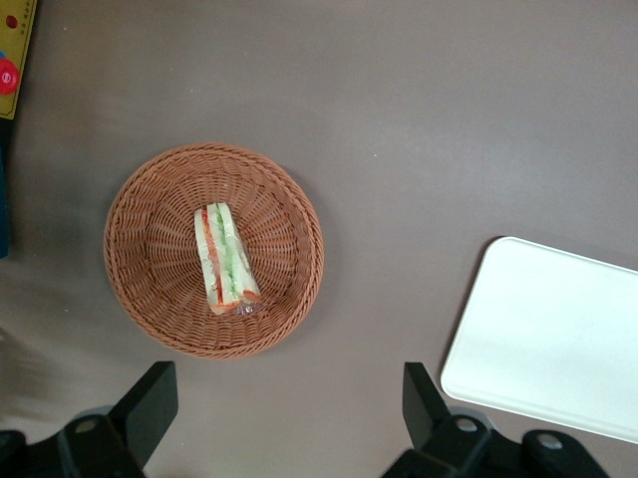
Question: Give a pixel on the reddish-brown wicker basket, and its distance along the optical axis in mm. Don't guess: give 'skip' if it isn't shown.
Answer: column 290, row 199, 503 millimeters

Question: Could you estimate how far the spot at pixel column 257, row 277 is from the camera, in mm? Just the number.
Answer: 555

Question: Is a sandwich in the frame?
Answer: Yes.

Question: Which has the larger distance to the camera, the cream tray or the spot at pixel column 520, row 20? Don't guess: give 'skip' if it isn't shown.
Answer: cream tray

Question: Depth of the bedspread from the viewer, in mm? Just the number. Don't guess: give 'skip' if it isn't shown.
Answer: skip

